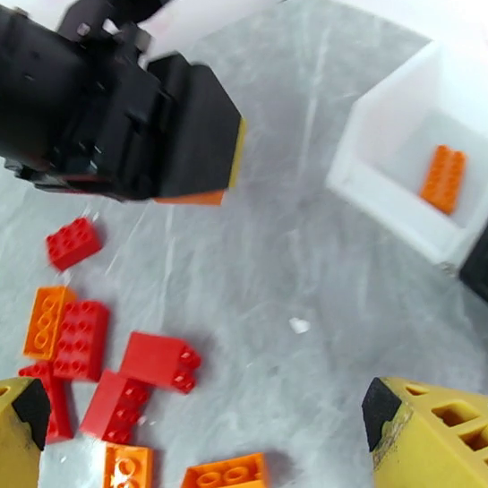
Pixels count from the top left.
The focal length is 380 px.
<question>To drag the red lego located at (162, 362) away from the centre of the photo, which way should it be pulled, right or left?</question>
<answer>left</answer>
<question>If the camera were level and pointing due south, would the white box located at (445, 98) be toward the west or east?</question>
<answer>west</answer>
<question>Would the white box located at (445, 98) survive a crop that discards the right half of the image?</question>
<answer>no</answer>
